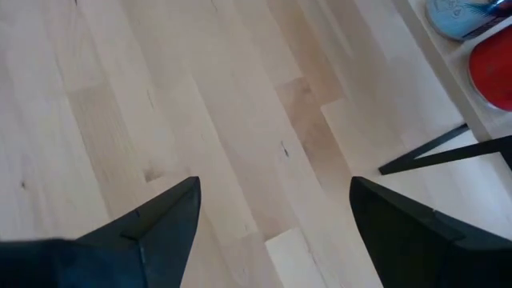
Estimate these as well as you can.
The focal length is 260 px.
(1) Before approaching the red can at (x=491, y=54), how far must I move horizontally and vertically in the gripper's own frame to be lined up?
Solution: 0.167 metres to the right; 0.051 metres up.
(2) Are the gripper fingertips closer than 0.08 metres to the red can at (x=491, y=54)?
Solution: Nope.
